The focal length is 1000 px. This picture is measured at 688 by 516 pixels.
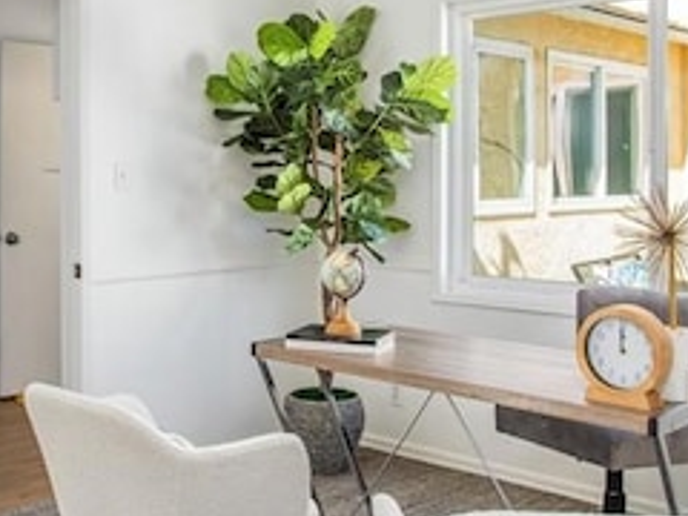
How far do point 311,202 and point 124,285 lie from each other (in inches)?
39.2

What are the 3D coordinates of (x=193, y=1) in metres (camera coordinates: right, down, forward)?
(-0.70, -1.18, 4.58)

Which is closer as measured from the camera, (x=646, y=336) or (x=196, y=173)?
(x=646, y=336)

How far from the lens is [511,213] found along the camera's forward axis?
4590 millimetres

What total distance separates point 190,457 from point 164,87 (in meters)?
2.66

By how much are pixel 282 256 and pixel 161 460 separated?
2925mm

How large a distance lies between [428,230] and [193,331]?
1189 millimetres

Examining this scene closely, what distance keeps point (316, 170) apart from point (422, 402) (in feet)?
3.87

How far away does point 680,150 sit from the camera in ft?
13.0

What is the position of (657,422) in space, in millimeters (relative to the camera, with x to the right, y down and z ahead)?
(698, 367, 2267)

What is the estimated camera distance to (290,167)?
4.35 meters

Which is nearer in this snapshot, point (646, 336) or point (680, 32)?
point (646, 336)

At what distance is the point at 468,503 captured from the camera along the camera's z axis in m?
4.06

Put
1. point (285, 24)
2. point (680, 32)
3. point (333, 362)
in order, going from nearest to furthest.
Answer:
point (333, 362) → point (680, 32) → point (285, 24)

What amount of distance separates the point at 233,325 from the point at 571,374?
7.79ft

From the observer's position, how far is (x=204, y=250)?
466cm

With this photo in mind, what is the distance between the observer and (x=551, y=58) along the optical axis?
4.46 meters

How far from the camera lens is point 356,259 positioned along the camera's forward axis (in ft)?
10.6

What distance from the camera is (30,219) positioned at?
5893 millimetres

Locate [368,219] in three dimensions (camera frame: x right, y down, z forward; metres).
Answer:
(0.10, -0.17, 4.41)

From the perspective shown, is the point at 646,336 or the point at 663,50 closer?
the point at 646,336

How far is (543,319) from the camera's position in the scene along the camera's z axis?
423 centimetres

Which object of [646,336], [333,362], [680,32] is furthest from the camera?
[680,32]
